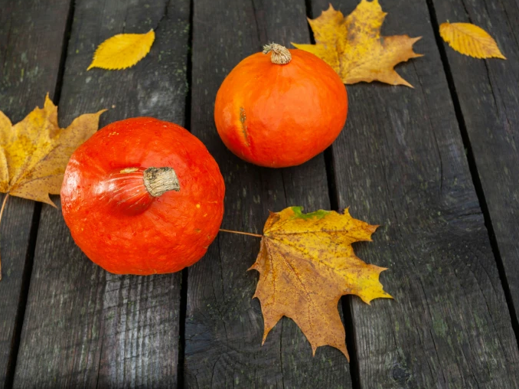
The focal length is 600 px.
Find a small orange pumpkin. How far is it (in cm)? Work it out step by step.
Pixel: (280, 108)
Opposite edges: (216, 123), (344, 91)
Size in pixels = √((344 − 216)² + (123 − 91)²) = 132 px
Physical size ≈ 13.6 cm
Depth = focal length × physical size ÷ size in pixels = 600 × 13.6 ÷ 132 = 61.8 cm
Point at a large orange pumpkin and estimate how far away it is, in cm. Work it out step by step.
Pixel: (143, 197)
Opposite edges: (63, 183), (221, 212)
Size in pixels = √((221 − 63)² + (212 − 183)²) = 161 px
Physical size ≈ 15.0 cm
Depth = focal length × physical size ÷ size in pixels = 600 × 15.0 ÷ 161 = 55.9 cm
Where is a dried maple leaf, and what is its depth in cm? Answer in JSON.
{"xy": [22, 155], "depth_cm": 68.8}
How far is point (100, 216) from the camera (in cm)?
55.1
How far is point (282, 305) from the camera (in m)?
0.621
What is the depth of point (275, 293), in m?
0.624
